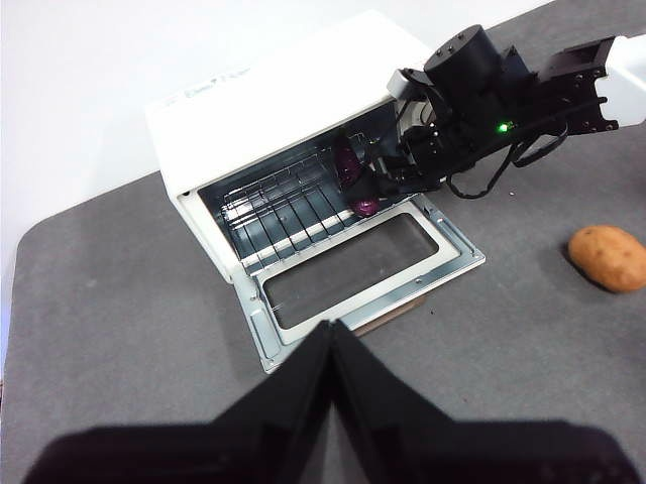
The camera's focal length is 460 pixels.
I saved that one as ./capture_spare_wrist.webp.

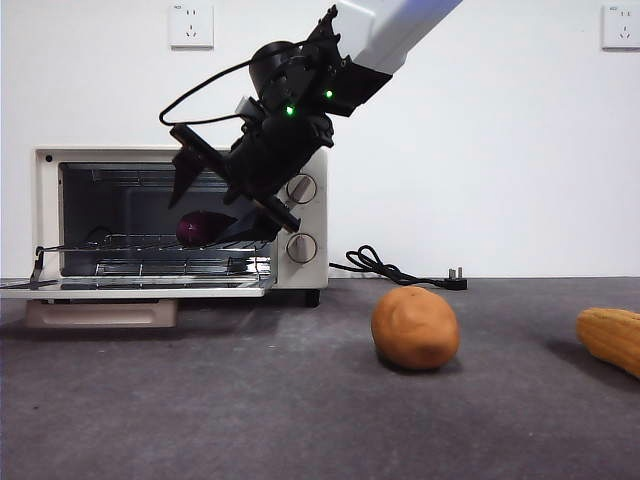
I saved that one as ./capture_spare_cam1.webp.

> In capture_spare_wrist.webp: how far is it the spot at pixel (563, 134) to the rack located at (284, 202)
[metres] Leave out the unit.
0.396
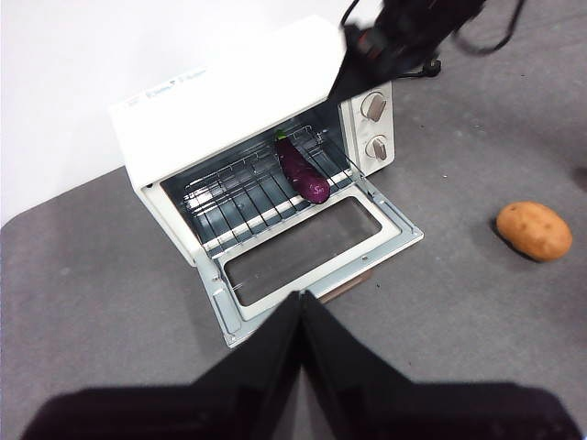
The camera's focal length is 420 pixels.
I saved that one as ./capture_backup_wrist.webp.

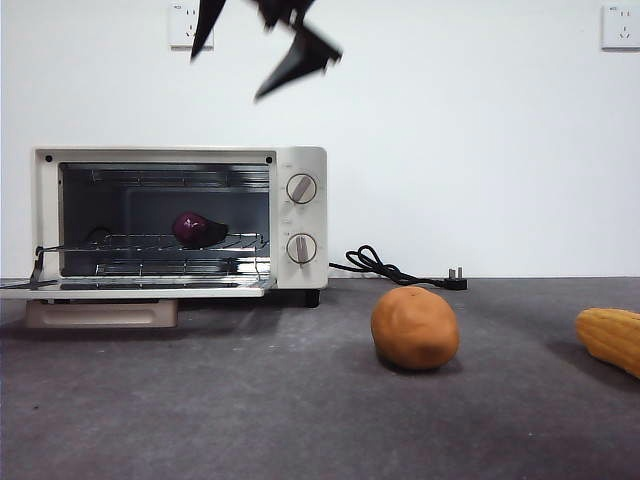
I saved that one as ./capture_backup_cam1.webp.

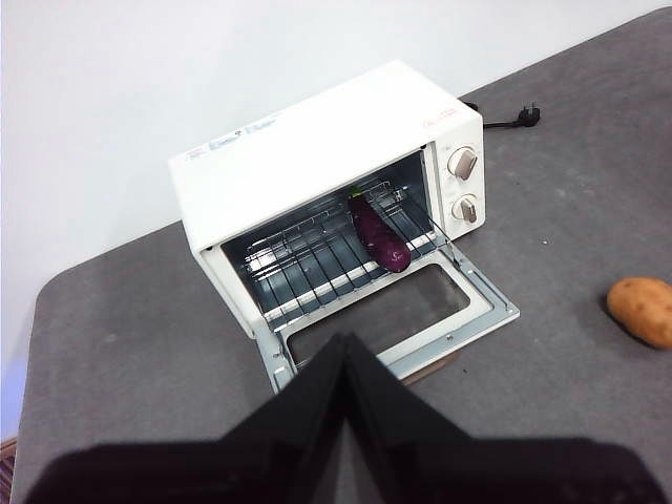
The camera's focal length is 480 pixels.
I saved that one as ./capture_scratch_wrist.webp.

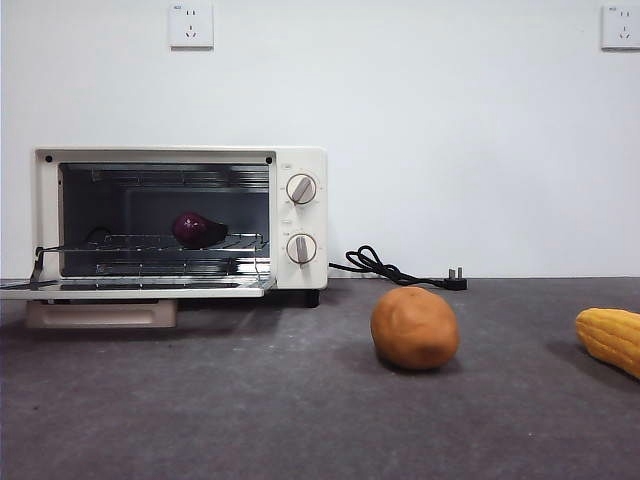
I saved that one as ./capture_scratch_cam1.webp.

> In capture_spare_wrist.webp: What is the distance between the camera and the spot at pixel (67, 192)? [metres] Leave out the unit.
0.848
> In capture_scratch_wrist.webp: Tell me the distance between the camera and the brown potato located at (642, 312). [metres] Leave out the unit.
0.503
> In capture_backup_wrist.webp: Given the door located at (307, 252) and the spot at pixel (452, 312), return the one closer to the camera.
spot at pixel (452, 312)
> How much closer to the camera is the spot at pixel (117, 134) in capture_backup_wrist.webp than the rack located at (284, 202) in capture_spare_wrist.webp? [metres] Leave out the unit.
0.124
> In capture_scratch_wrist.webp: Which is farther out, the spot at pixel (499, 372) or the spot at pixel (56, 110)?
spot at pixel (56, 110)
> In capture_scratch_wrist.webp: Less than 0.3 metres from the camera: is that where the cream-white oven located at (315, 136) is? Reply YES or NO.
NO
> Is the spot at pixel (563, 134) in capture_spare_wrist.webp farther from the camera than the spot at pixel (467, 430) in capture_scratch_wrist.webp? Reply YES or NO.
NO
